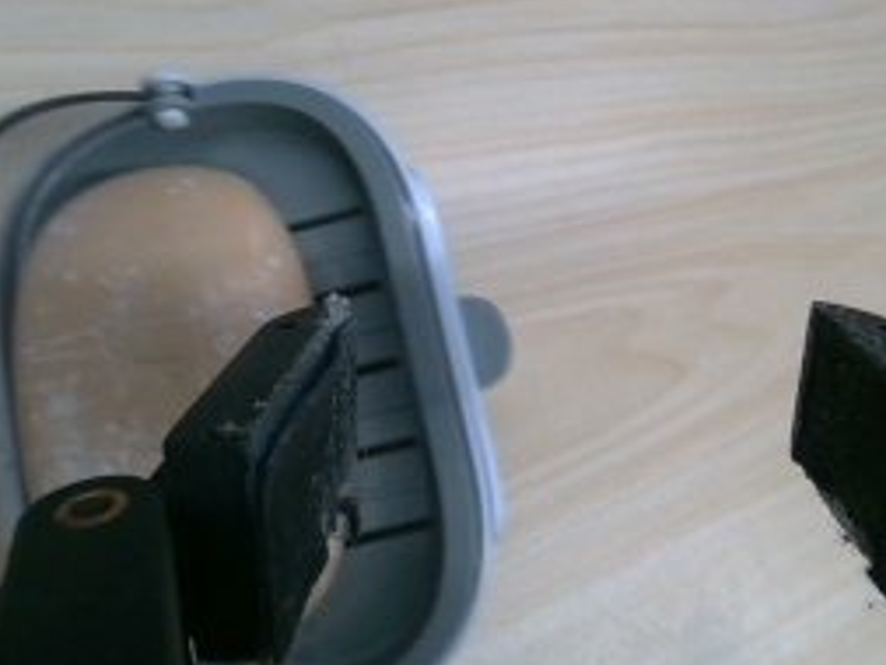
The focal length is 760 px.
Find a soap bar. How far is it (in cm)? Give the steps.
Location: (162, 271)
Edges: (18, 432), (248, 187)
Apparent size = √((248 - 18)² + (432 - 187)²) = 336 px
Physical size ≈ 6.0 cm
Depth = focal length · physical size / apparent size = 760 · 6.0 / 336 = 13.6 cm
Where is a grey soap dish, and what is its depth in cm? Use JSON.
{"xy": [267, 127], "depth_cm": 15.9}
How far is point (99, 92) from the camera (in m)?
0.19
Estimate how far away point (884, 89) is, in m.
0.33
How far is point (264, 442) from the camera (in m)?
0.07
